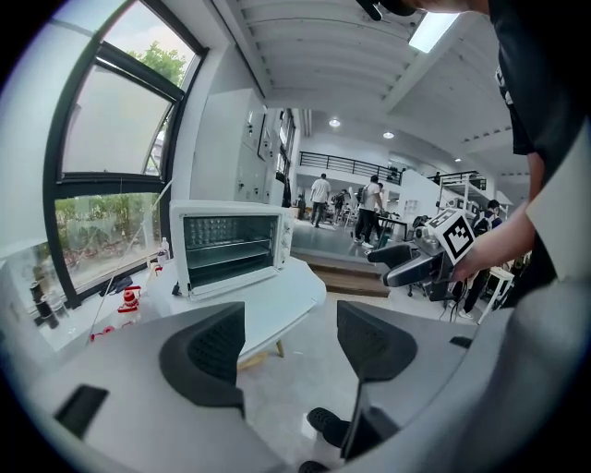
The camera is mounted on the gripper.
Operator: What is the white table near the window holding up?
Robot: A white toaster oven is on the table.
Operator: The surface at 283,304 and the surface at 256,131: how much farther off is the second one? Use inches. Number only.
Robot: 23.7
Operator: Looking at this photo, is the surface at 214,191 or the oven at 230,244 farther from where the picture was taken?
Robot: surface at 214,191
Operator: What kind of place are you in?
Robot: A large, bright indoor workspace
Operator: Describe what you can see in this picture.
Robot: A fisheye view shows my dark-tipped gripper jaws in front of a white table with a toaster oven by a window, while a person on the right holds another gripper with a square black-and-white marker and other people stand in the large room behind.
